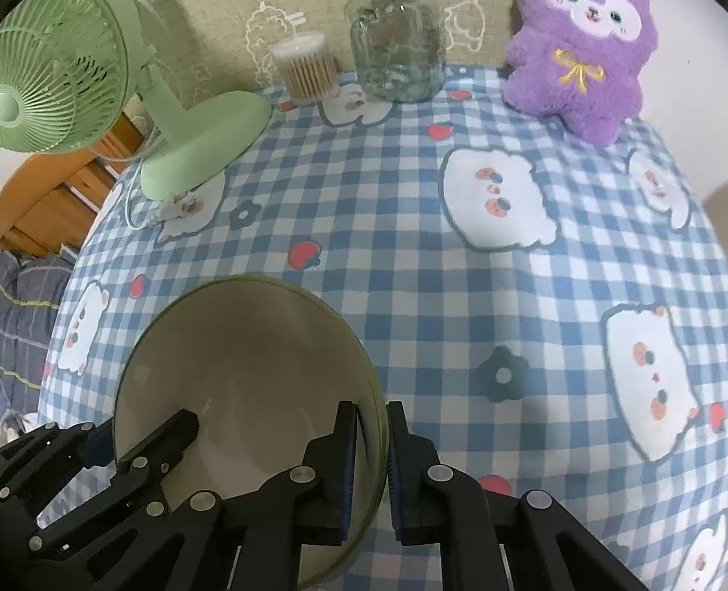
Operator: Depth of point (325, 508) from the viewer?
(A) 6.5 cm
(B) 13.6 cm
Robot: A
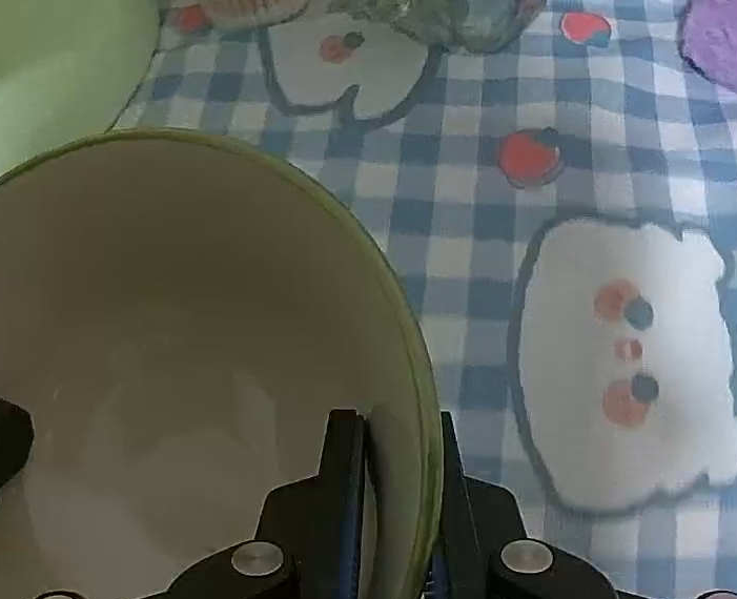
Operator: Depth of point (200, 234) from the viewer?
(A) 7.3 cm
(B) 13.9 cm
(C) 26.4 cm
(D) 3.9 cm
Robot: B
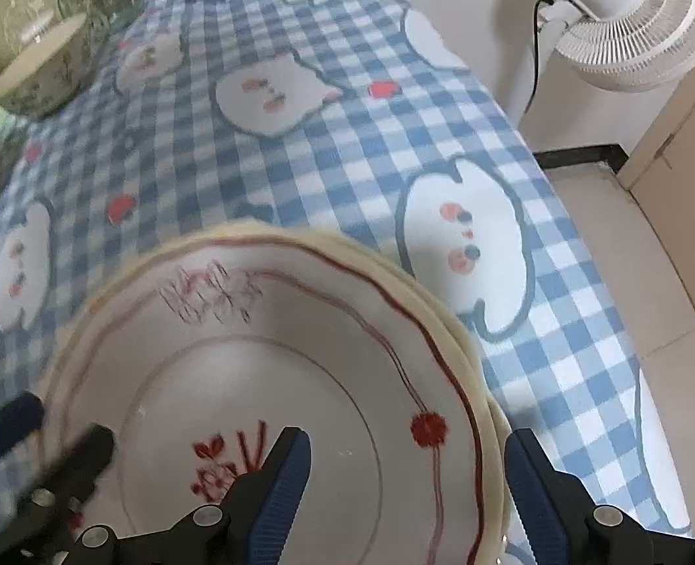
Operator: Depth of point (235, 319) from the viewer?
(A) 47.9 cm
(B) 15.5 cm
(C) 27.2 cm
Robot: B
